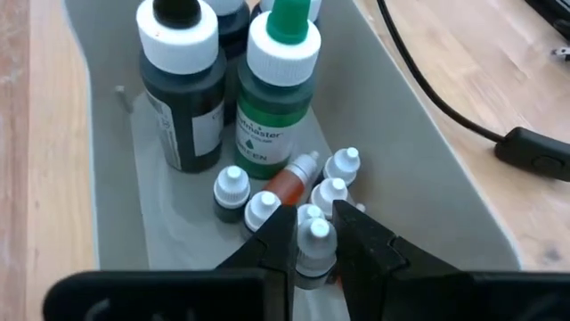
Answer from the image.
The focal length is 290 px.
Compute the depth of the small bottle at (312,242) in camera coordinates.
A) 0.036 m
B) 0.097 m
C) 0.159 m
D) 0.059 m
B) 0.097 m
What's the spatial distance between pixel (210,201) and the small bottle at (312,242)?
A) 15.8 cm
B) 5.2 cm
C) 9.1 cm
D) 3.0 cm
C) 9.1 cm
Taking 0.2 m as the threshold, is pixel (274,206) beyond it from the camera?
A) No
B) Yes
A) No
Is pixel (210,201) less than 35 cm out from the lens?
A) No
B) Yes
B) Yes
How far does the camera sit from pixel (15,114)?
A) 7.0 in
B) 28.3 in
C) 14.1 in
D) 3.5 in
A) 7.0 in
